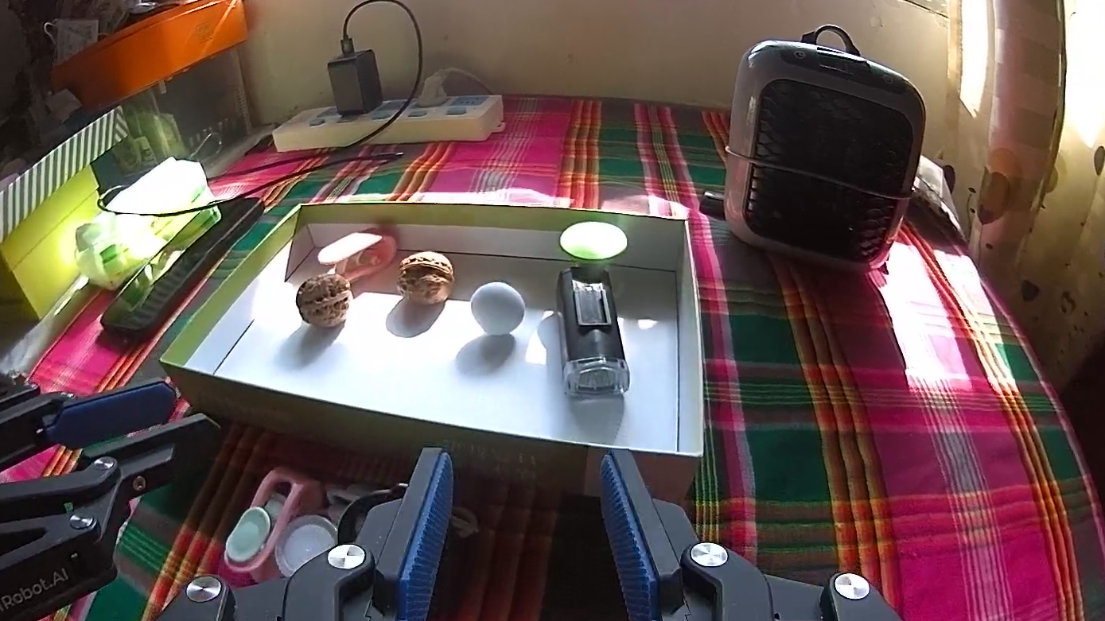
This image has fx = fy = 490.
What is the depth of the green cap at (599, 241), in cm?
24.5
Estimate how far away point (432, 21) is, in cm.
47.8
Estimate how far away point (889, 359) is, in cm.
21.2
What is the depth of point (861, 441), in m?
0.179
